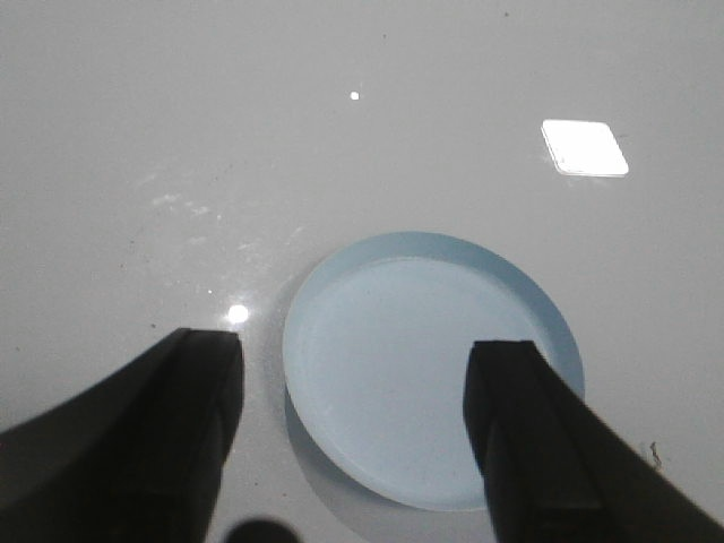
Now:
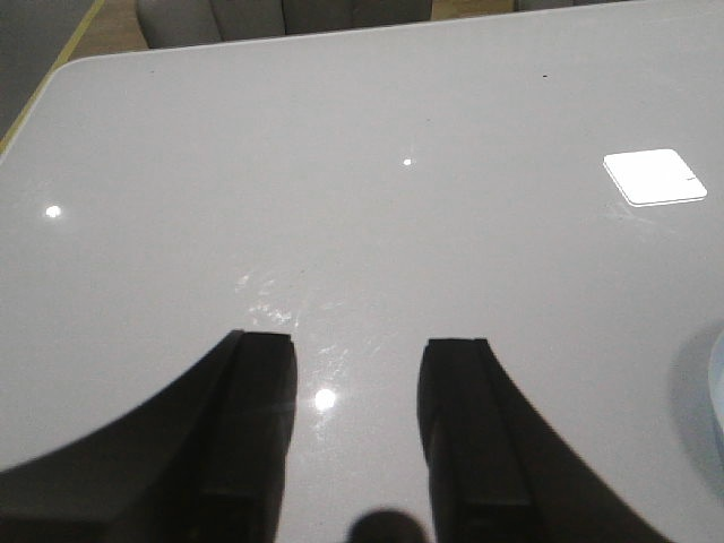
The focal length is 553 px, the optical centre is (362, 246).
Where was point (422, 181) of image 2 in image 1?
[366, 115]
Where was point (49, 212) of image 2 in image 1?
out of view
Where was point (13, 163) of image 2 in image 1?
out of view
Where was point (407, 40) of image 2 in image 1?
out of view
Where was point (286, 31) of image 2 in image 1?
out of view
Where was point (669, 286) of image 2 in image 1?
[580, 251]
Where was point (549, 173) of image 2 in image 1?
[490, 128]
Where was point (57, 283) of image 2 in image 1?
out of view
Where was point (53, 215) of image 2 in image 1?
out of view
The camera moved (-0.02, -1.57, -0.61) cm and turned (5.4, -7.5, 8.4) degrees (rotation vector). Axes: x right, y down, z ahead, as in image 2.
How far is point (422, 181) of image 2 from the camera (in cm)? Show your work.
Match in image 1: (366, 115)
Lens distortion: small
Without the rotation = (366, 115) rotated by (-5.4, 7.5, -8.4) degrees = (423, 164)
Disparity in y = 164 - 181 = -17 px
Pixels from centre = 164 - 246 = -82 px
Depth = (focal length * move down - pixels from centre * move ahead) / disparity = (553 * (-1.57) - (-82) * (-0.61)) / (-17) = (-868.21 - 50.02) / (-17) = -918.23 / (-17) = 54.0 cm
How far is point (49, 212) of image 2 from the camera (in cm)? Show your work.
Match in image 1: out of view, so can't triangulate
Estimated depth ~ 54.3 cm
